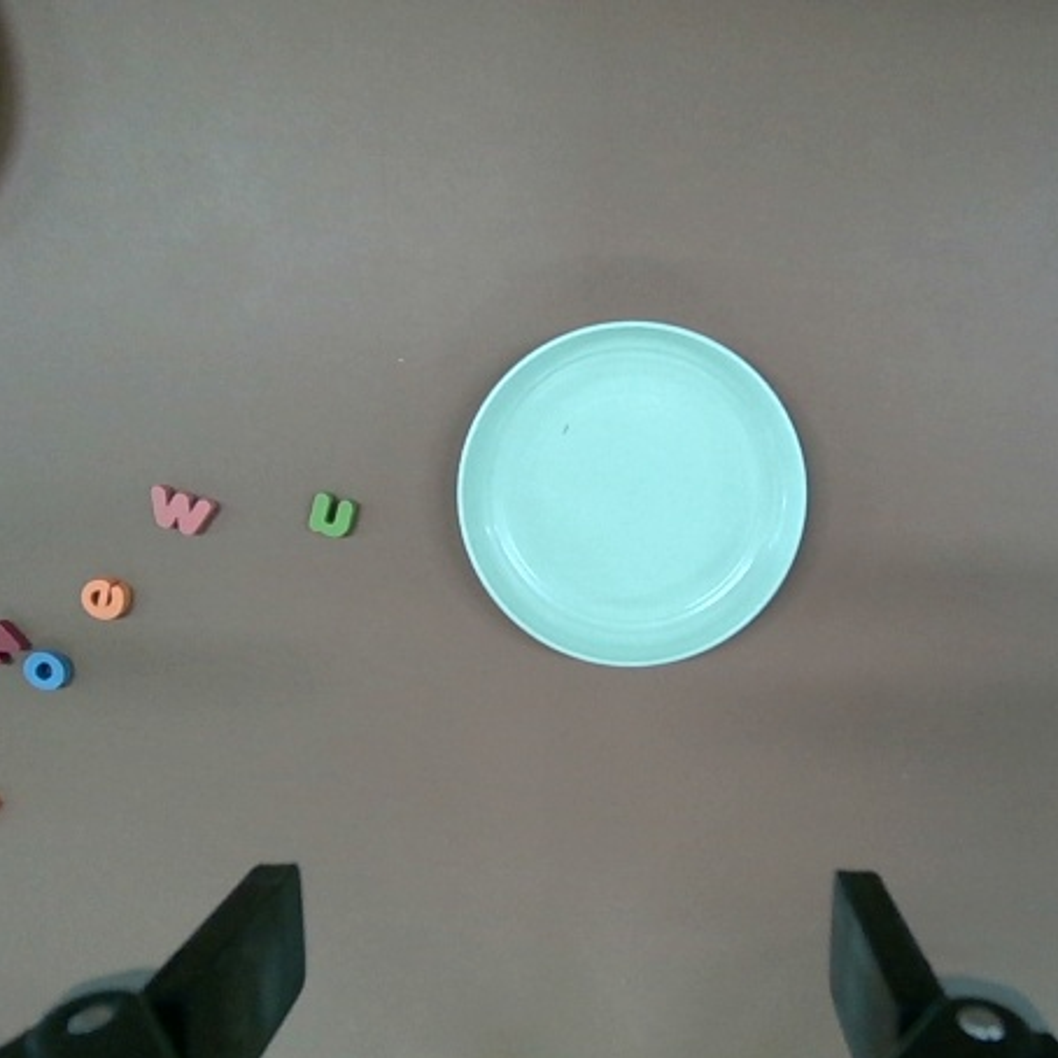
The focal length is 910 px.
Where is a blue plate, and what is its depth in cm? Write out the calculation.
Position in the image: (632, 471)
Endpoints: (457, 494), (805, 494)
Apparent span = 805 - 457 = 348 px
Real span ≈ 19.8 cm
Depth = focal length × real span / apparent span = 910 × 19.8 / 348 = 51.8 cm
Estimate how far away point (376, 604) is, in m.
0.556
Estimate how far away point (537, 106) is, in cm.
49.1
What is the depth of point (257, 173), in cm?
49.9
